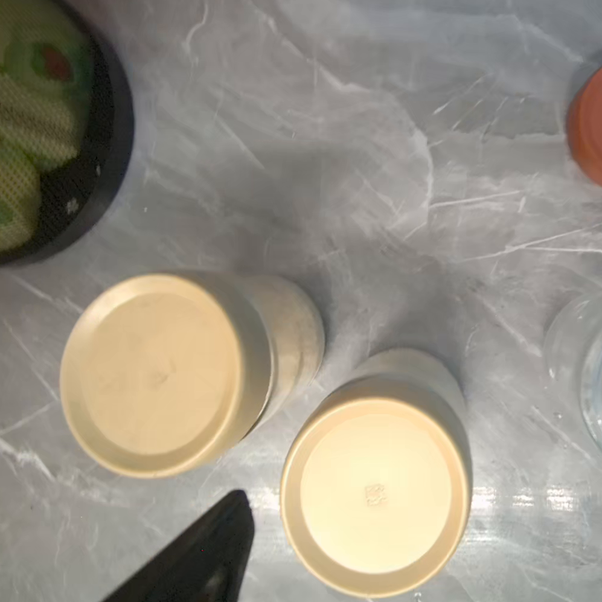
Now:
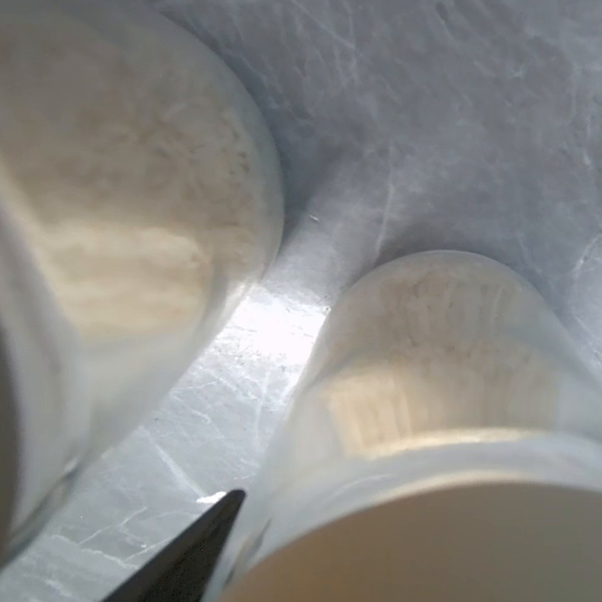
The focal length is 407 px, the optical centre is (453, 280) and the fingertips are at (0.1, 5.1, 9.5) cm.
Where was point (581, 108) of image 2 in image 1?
[449, 277]
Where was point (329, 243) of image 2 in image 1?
[345, 355]
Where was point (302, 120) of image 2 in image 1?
[332, 303]
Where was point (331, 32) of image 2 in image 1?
[341, 268]
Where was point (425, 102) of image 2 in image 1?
[381, 288]
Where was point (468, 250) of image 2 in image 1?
[408, 348]
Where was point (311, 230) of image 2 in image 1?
[337, 350]
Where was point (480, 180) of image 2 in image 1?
[410, 316]
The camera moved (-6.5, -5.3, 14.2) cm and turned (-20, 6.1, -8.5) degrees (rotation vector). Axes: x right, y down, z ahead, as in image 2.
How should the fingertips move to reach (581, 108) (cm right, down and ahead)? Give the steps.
Match in image 1: (449, 277)
Lens distortion: small
Without the rotation = (449, 277) rotated by (20, -6.1, 8.5) degrees = (415, 124)
Disparity in x = 415 - 581 = -166 px
Pixels from centre = 415 - 453 = -38 px
Depth = (focal length * move right - pixels from centre * move ahead) / disparity = (407 * (-6.5) - (-38) * 14.2) / (-166) = (-2645.5 - (-539.6)) / (-166) = -2105.9 / (-166) = 12.7 cm
Right of the camera: about 4.0 cm
Down from the camera: about -5.0 cm
Offset = (right, down, depth) - fingertips = (4.0, -5.0, 12.7) - (0.1, 5.1, 9.5) = (3.9, -10.1, 3.2) cm
Between the fingers? no
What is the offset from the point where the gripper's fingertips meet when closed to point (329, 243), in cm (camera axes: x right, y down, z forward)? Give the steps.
Match in image 1: (345, 355)
Lens distortion: small, but non-square pixels can throw off triangulation
Depth by eye: about 13.4 cm
Right of the camera = (x - centre x) * depth / focal length = (329 - 453) * 13.4 / 407 = -4.1 cm
Down from the camera = (y - centre y) * depth / focal length = (243 - 280) * 13.4 / 407 = -1.2 cm
Offset = (right, down, depth) - fingertips = (-4.1, -1.2, 13.4) - (0.1, 5.1, 9.5) = (-4.2, -6.3, 3.9) cm
Between the fingers? no
